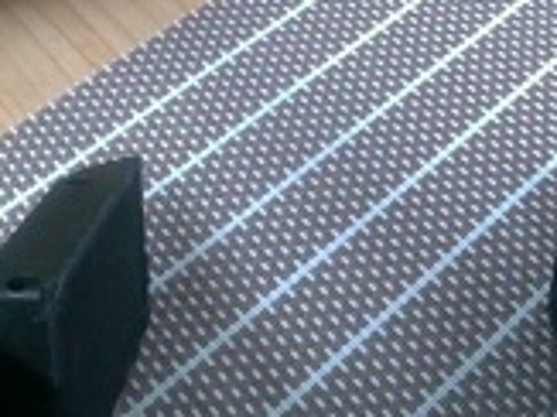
The striped placemat at (445, 117) — depth? Give it in mm. A rough figure will do. Answer: About 123mm
Measure how far pixel (439, 247) and the striped placemat at (445, 117) are from each other. Give it in mm. A rough figure will do. Answer: About 24mm
So how far away from us is pixel (288, 117) in this picture? Give it in mm. A rough figure will do. Answer: About 123mm
Checking: how far is pixel (418, 220) from my camera right now? Give it in mm. A rough figure will do. Answer: About 114mm
I need to know if pixel (172, 210) is closer than 300mm to the camera. (Y/N) Answer: Y
Pixel (439, 247) — depth? Give it in mm. A rough figure will do. Answer: About 112mm
